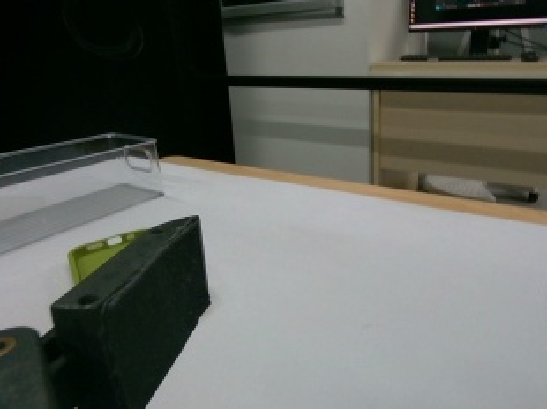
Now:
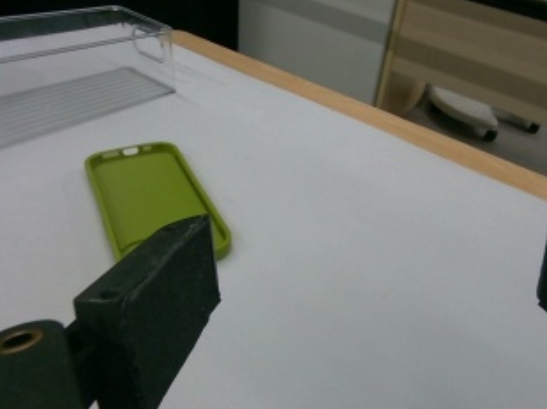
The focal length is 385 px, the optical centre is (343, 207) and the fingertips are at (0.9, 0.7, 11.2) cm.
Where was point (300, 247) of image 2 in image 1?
[280, 295]
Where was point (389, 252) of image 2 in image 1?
[374, 288]
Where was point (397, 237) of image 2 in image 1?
[382, 273]
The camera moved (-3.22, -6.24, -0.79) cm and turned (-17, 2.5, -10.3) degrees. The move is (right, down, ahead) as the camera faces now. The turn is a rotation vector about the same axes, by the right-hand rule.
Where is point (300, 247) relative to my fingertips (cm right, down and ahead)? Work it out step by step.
Same point in image 1: (280, 295)
Lens distortion: small
Corrected for the turn = (280, 295) rotated by (17, -2.5, 10.3) degrees = (260, 166)
Shift in y = 166 - 247 = -81 px
Pixels from centre = 166 - 207 = -41 px
Depth = (focal length * move down - pixels from centre * move ahead) / shift = (385 * (-6.24) - (-41) * (-0.79)) / (-81) = (-2402.4 - 32.39) / (-81) = -2434.79 / (-81) = 30.1 cm
Right of the camera = (x - centre x) * depth / focal length = (300 - 343) * 30.1 / 385 = -3.4 cm
Down from the camera = (y - centre y) * depth / focal length = (247 - 207) * 30.1 / 385 = 3.1 cm
Offset = (right, down, depth) - fingertips = (-3.4, 3.1, 30.1) - (0.9, 0.7, 11.2) = (-4.3, 2.4, 18.9) cm
Between the fingers? no
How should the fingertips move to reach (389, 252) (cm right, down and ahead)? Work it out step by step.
Same point in image 1: (374, 288)
Lens distortion: small
Corrected for the turn = (374, 288) rotated by (17, -2.5, 10.3) degrees = (352, 176)
Shift in y = 176 - 252 = -76 px
Pixels from centre = 176 - 207 = -31 px
Depth = (focal length * move down - pixels from centre * move ahead) / shift = (385 * (-6.24) - (-31) * (-0.79)) / (-76) = (-2402.4 - 24.49) / (-76) = -2426.89 / (-76) = 31.9 cm
Right of the camera = (x - centre x) * depth / focal length = (389 - 343) * 31.9 / 385 = 3.8 cm
Down from the camera = (y - centre y) * depth / focal length = (252 - 207) * 31.9 / 385 = 3.7 cm
Offset = (right, down, depth) - fingertips = (3.8, 3.7, 31.9) - (0.9, 0.7, 11.2) = (2.9, 3.0, 20.7) cm
Between the fingers? no
